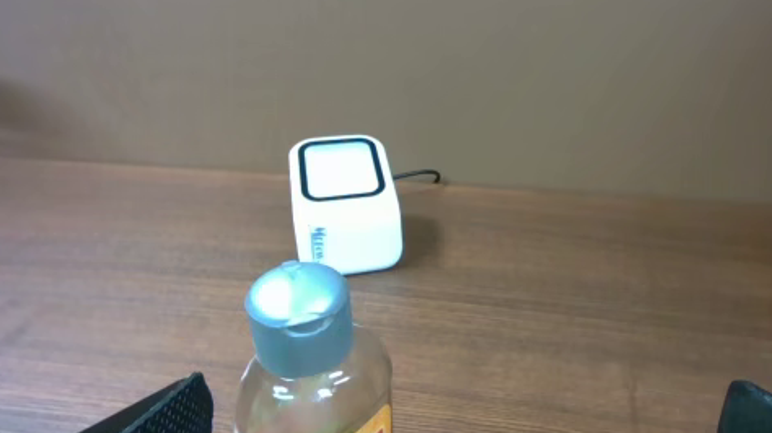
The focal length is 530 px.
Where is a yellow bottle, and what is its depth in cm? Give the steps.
Location: (313, 411)
Endpoints: (241, 384), (390, 384)
Size in pixels = 390 − 241 = 149 px
Actual size ≈ 4.9 cm
Depth = focal length × actual size / size in pixels = 530 × 4.9 / 149 = 17.4 cm
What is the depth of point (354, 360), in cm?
17.2
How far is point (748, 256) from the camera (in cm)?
49.5
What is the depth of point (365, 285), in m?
0.450
